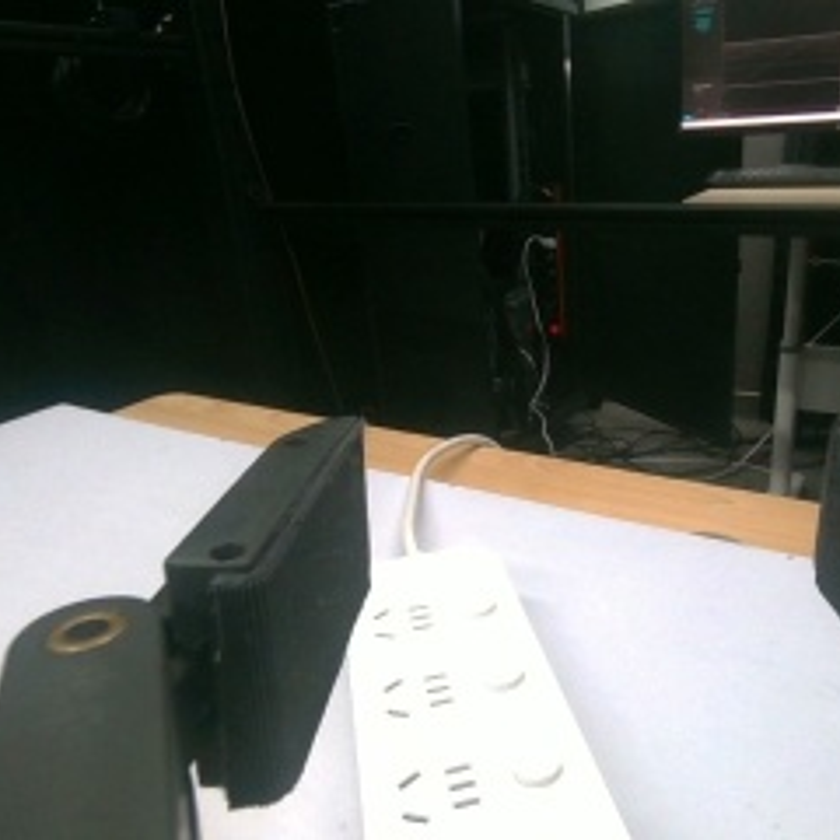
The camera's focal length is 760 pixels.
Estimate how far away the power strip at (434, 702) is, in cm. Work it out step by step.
Actual size ≈ 6.7 cm
Edge pixels: (353, 710), (559, 692)
Size in the image = √((559 - 353)² + (710 - 692)²) = 207 px
Depth = focal length · actual size / size in the image = 760 · 6.7 / 207 = 24.6 cm
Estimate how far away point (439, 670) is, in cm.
26.3
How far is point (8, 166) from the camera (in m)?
1.194
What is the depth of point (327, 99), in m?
1.436
